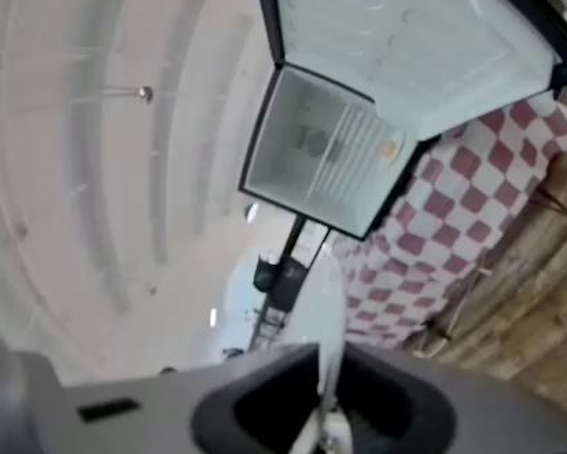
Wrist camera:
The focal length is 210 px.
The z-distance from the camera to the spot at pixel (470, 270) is 501 mm.
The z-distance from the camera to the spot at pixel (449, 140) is 395 mm.
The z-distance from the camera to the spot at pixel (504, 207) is 391 mm.
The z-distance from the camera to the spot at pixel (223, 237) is 5798 mm.
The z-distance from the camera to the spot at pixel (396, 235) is 528 mm.
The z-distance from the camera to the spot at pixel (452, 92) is 260 mm.
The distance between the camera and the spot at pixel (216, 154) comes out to 4782 mm.
